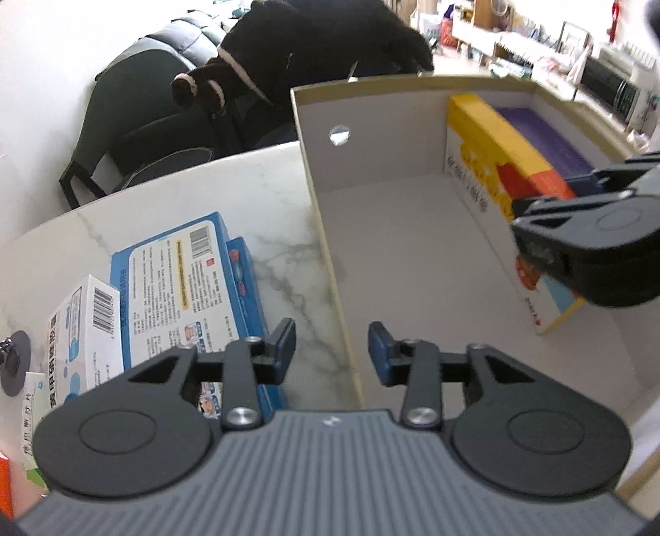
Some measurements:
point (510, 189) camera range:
0.20m
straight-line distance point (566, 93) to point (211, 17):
2.80m
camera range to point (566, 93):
1.43m
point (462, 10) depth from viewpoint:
2.12m
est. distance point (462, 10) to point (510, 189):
3.32m
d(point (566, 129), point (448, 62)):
2.97m
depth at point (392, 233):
0.27m
